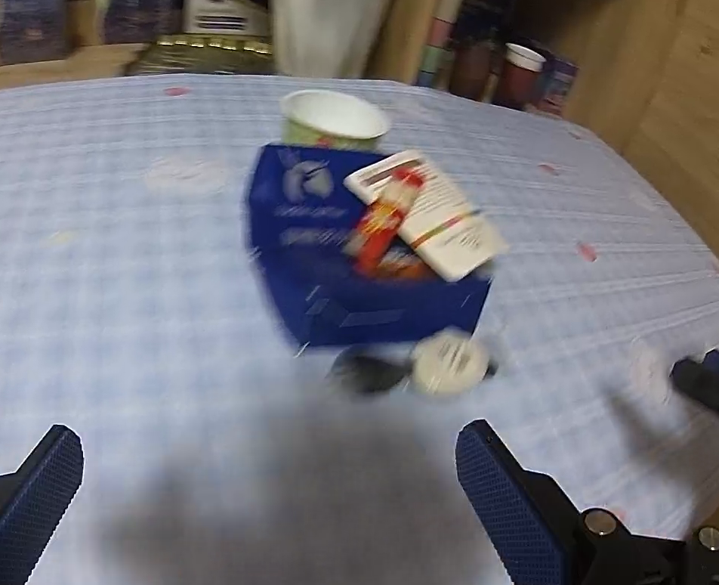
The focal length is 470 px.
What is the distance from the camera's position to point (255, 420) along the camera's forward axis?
211 mm

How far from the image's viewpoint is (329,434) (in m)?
0.217

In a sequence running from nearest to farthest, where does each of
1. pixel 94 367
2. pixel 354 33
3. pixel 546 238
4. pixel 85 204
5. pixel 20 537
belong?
pixel 20 537 → pixel 94 367 → pixel 85 204 → pixel 546 238 → pixel 354 33

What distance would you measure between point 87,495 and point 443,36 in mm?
677

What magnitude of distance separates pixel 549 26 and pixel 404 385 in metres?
0.895

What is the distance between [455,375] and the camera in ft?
0.786

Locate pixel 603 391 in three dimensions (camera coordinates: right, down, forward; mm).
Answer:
(175, 67, 291)

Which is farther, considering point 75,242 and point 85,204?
point 85,204

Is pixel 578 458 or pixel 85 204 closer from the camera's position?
pixel 578 458

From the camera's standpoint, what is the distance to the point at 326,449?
0.693ft

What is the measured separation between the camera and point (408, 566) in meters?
0.181

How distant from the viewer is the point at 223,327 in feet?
0.798

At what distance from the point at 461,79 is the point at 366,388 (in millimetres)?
629

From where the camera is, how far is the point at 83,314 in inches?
8.70

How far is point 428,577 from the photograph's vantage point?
17.9cm

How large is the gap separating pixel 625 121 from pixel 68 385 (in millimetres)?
943

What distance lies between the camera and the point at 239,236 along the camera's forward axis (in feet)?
0.974

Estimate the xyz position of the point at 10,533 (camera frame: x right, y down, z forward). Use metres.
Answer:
(-0.060, 0.045, 0.058)

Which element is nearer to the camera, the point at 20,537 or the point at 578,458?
the point at 20,537

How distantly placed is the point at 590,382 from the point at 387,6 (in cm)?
53.4

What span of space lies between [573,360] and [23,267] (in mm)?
369

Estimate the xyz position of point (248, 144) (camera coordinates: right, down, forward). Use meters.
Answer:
(-0.094, -0.130, 0.383)

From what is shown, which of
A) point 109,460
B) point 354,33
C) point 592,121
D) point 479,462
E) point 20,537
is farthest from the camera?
point 592,121
